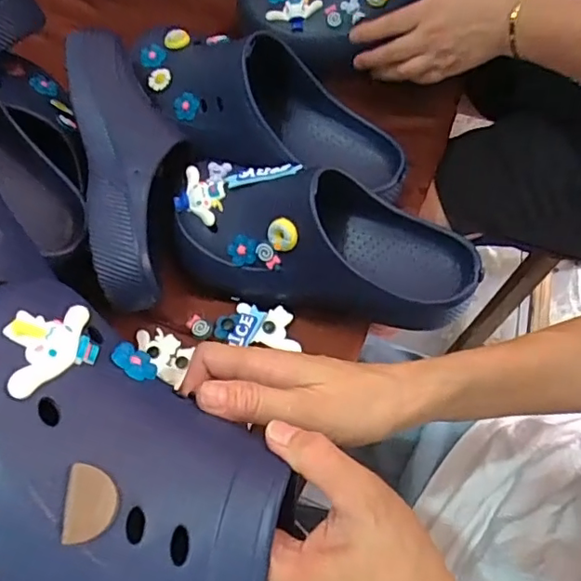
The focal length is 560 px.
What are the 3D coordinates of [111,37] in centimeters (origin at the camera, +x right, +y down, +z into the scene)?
(-15.9, -22.4, 50.0)

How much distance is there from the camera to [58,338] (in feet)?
0.852

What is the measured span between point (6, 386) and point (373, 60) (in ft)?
1.578

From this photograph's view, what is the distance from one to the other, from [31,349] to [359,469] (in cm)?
15.6

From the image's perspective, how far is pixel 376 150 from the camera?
0.525m

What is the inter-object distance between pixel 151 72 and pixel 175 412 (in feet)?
1.286

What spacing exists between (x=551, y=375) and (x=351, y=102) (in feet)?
1.215

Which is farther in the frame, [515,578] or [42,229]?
[42,229]

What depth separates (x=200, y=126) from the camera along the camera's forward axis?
1.736 feet

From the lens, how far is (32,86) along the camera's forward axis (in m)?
0.538

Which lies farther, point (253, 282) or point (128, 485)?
point (253, 282)

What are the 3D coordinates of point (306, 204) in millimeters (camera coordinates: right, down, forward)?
(12, -65, 426)

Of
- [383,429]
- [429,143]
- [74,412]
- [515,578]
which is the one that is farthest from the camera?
[429,143]

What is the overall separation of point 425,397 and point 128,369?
0.156 m

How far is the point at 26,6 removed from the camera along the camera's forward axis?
52.5 cm

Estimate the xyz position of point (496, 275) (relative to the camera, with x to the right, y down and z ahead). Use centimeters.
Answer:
(46.0, -3.3, 125.5)

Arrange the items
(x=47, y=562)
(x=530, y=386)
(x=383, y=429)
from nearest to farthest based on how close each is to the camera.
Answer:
(x=47, y=562), (x=383, y=429), (x=530, y=386)

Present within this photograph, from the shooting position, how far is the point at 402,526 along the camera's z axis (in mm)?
248

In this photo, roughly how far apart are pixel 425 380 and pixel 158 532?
156mm

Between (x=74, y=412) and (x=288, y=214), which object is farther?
(x=288, y=214)

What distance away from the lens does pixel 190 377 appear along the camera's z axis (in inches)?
12.47

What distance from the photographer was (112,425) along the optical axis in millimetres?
256

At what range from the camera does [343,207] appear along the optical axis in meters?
0.485
